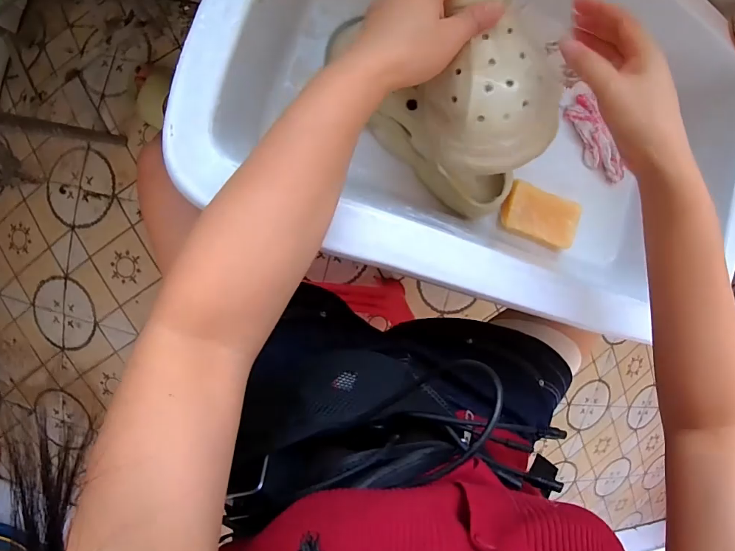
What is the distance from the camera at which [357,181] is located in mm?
507

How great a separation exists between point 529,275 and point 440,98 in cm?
16.1

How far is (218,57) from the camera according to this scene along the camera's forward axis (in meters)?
0.28

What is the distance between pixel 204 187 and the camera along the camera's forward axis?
0.28m

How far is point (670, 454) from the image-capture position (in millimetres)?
272

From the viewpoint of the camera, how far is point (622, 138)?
24.5 cm

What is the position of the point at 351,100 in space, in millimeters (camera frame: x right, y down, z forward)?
(-11, -106, 259)

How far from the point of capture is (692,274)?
0.23 metres

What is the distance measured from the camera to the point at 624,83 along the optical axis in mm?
228

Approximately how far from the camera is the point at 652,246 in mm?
268

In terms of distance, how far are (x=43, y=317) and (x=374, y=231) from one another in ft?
3.23

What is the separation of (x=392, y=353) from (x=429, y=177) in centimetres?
19.1

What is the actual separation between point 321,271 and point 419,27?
77.4 cm

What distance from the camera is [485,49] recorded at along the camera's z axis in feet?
0.98

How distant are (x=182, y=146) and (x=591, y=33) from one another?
0.32 meters

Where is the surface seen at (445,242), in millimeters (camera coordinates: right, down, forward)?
(58, -25, 333)

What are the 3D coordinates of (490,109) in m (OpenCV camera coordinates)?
(0.088, -0.120, 0.303)

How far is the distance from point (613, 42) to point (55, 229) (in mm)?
1080
